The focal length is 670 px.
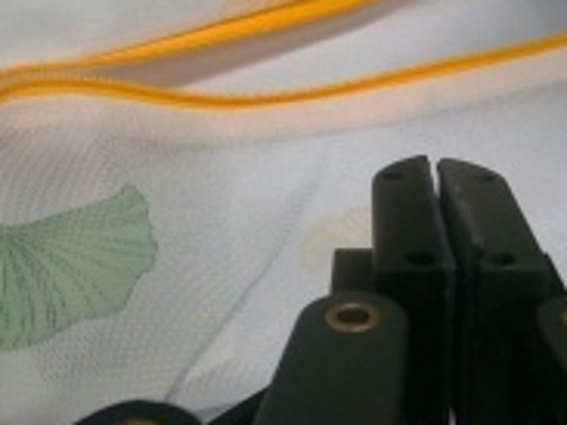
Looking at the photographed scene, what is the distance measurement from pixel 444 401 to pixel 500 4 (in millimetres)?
166

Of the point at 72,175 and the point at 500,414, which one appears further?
the point at 72,175

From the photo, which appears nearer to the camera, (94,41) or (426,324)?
(426,324)

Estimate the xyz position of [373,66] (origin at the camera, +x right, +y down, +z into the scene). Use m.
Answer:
(0.027, -0.042, 0.195)

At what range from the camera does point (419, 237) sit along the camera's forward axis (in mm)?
89

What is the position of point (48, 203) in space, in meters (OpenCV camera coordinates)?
(-0.051, -0.002, 0.160)

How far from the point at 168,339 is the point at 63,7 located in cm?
10.4

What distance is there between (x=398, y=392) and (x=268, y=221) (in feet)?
0.342

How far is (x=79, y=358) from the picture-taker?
14.5 cm

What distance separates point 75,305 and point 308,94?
0.081m

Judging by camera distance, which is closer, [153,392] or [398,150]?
[153,392]

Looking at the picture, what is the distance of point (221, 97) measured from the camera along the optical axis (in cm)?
18.1

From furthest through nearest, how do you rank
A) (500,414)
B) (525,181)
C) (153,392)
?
1. (525,181)
2. (153,392)
3. (500,414)

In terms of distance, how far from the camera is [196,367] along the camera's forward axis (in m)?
0.146

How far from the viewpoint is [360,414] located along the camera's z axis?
60 millimetres

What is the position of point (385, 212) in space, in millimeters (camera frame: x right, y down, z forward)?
(15, 0, 96)

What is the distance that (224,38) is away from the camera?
19.5cm

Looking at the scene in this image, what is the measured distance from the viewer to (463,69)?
0.196 meters

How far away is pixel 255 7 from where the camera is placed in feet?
0.663

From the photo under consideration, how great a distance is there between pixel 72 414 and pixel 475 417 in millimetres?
88

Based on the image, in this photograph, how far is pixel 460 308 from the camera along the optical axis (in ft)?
0.272

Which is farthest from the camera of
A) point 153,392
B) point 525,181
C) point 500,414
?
point 525,181
